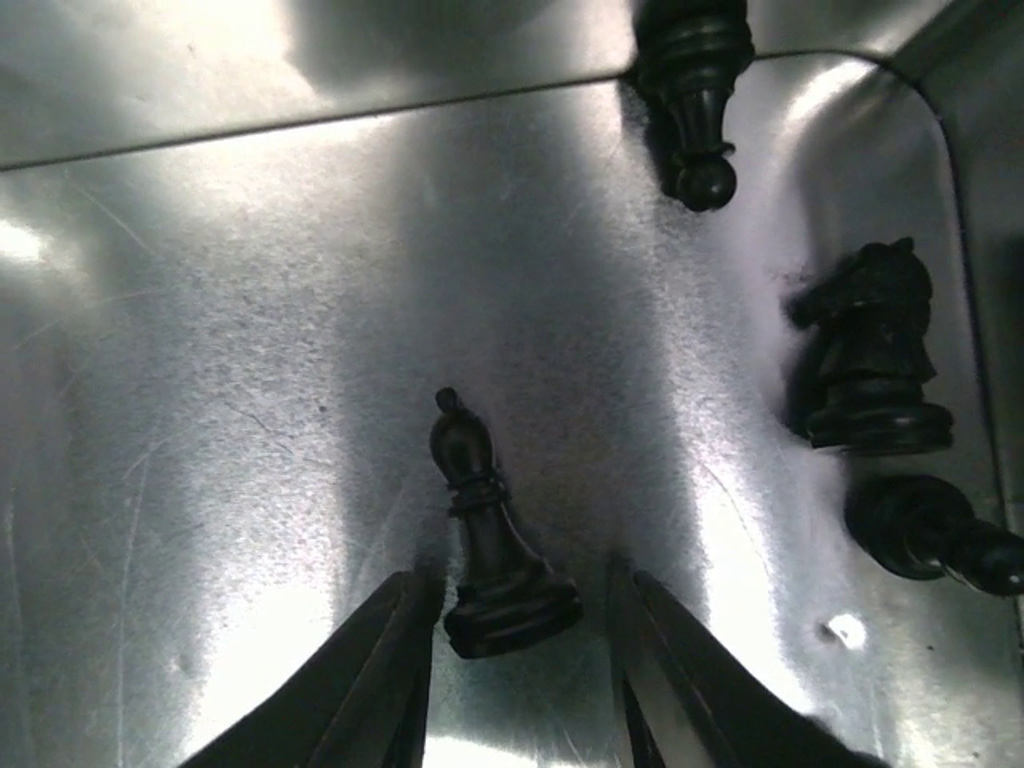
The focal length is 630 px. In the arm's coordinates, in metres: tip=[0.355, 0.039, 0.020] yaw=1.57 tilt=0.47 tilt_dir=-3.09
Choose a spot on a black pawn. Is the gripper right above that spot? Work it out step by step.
Black pawn: pixel (916, 524)
Going straight down, the gripper lands at: (519, 609)
Gap right in the image: about 0.056 m
Gap up in the image: about 0.014 m
Image right, in the arm's axes = (cos(yaw), sin(yaw)) = (cos(1.57), sin(1.57)) = (0.001, 1.000)
Image up, in the arm's axes = (-sin(yaw), cos(yaw)) = (-1.000, 0.001)
Move = gap right * image right + gap up * image up = 0.056 * (0.001, 1.000) + 0.014 * (-1.000, 0.001) = (-0.014, 0.056) m
New position = tip + move = (0.355, 0.039) + (-0.014, 0.056) = (0.341, 0.095) m
Length of the move = sqrt((-0.014)^2 + 0.056^2) = 0.058 m
Lined up (within 0.02 m)? 0.058 >= 0.02, so no
